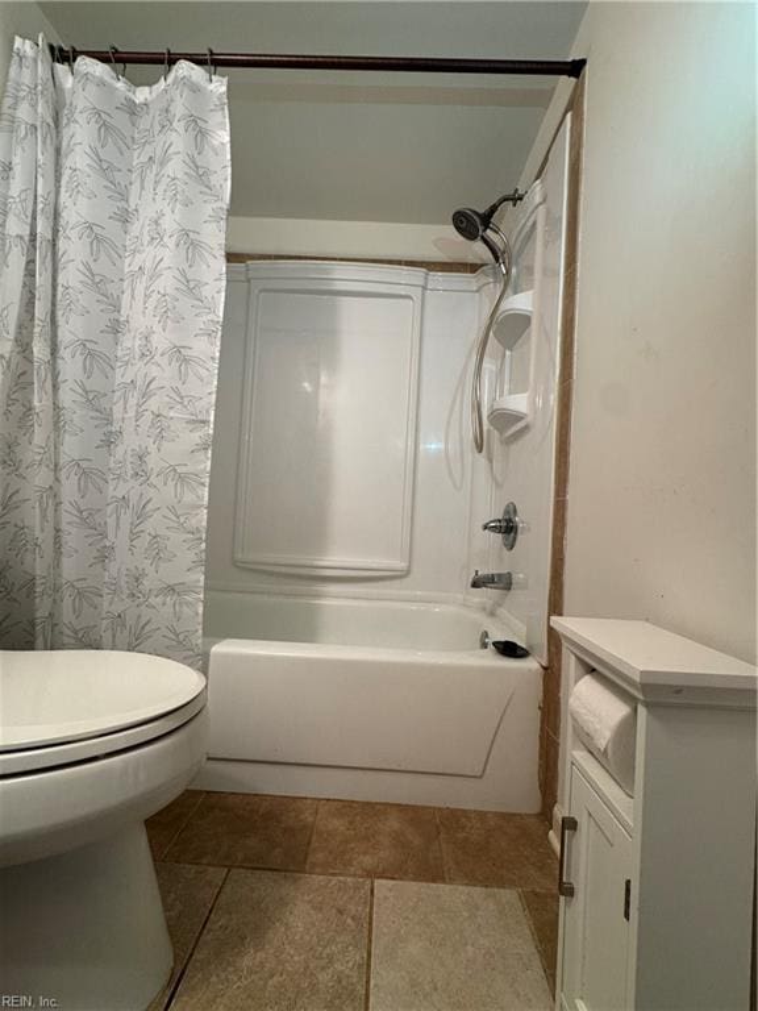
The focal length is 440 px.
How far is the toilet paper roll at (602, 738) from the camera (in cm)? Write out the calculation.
Endpoints: (590, 672), (632, 795)
True size ≈ 14.4 cm
Size in the image = sqrt((632 - 590)^2 + (795 - 672)^2) = 130 px
Distance = focal length * true size / size in the image = 440 * 14.4 / 130 = 48.7 cm
